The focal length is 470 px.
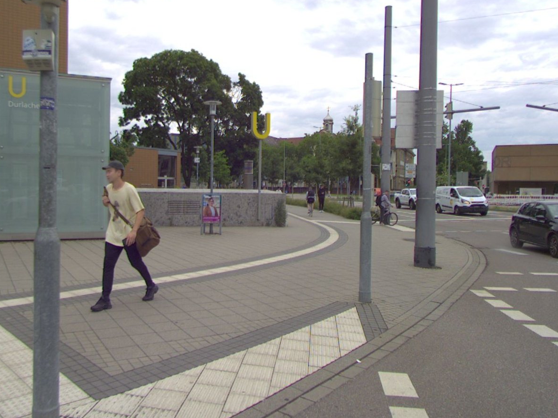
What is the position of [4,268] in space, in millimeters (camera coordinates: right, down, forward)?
(-4600, 965, 7416)

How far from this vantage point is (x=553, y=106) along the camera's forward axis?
26.6 metres

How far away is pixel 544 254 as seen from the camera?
13.2 m

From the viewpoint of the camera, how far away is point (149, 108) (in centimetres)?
6831

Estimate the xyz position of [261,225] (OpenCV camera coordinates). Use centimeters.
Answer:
(-75, 61, 1886)

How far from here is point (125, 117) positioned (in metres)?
62.4

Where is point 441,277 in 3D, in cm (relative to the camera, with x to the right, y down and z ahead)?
(300, 121, 923)

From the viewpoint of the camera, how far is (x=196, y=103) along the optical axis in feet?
192

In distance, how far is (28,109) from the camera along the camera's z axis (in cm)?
1114

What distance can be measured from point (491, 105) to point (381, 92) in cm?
2136

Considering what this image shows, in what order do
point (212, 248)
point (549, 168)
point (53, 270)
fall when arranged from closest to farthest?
point (53, 270) → point (212, 248) → point (549, 168)

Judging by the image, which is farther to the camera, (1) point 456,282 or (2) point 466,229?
(2) point 466,229

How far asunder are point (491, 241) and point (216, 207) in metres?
9.48

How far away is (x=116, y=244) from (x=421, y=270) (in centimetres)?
637

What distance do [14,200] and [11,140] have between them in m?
1.45

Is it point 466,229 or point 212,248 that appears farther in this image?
point 466,229

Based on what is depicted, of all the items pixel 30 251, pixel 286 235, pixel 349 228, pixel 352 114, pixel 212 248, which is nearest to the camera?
pixel 30 251

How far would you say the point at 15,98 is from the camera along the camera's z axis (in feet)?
36.0

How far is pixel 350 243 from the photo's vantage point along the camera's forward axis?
555 inches

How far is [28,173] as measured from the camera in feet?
36.7

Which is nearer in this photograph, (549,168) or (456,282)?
(456,282)

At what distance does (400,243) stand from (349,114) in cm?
2043

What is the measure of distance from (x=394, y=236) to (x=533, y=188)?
189 feet
